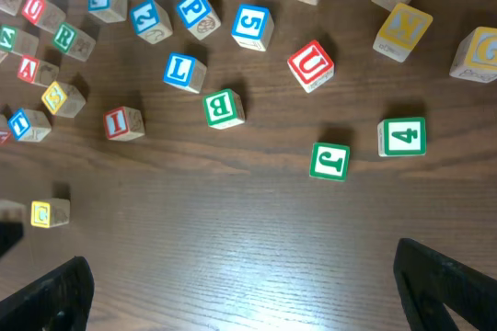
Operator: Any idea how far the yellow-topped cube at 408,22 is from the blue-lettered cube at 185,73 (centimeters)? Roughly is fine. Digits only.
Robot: 20
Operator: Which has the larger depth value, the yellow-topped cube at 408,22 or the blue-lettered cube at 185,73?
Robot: blue-lettered cube
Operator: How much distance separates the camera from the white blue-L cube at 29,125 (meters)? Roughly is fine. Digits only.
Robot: 0.36
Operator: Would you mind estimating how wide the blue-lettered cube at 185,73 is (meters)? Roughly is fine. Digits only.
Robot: 0.04
